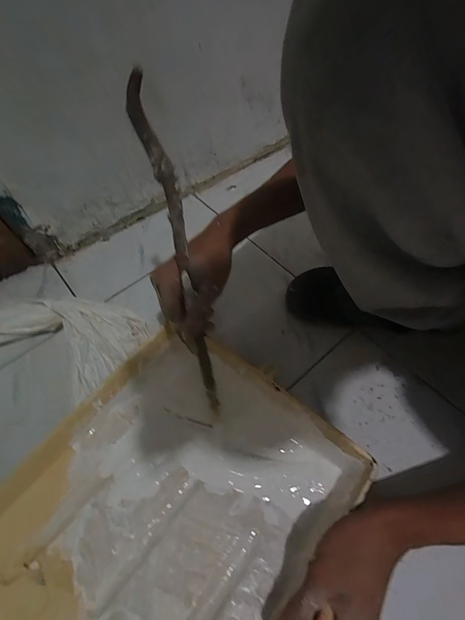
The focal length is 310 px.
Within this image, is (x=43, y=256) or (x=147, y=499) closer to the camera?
(x=147, y=499)

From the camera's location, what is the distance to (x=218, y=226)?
33.9 cm

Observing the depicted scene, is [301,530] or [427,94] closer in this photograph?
[427,94]

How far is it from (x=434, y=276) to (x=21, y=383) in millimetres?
546

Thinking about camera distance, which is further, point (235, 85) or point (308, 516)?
point (235, 85)

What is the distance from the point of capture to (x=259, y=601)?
0.951 feet

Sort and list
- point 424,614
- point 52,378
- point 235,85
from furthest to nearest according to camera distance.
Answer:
point 235,85
point 52,378
point 424,614

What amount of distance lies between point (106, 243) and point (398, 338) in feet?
1.705

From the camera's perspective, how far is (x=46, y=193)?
484mm

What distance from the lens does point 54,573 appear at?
303mm

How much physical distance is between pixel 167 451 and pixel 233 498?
0.091m

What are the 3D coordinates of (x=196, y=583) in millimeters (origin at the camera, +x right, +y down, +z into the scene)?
(-34, 264, 301)

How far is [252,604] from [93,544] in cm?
16.4

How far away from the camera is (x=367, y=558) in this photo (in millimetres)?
254

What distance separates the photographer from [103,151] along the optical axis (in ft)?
1.609

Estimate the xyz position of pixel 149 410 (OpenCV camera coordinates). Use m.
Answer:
(-0.105, 0.128, 0.396)

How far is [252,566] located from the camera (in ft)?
1.008

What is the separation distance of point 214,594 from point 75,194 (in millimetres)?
561

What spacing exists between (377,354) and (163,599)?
0.376m

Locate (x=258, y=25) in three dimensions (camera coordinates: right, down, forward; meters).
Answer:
(0.039, -0.438, 0.482)

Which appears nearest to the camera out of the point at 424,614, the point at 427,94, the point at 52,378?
the point at 427,94

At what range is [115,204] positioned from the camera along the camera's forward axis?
0.566 metres

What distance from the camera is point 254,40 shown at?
499 mm
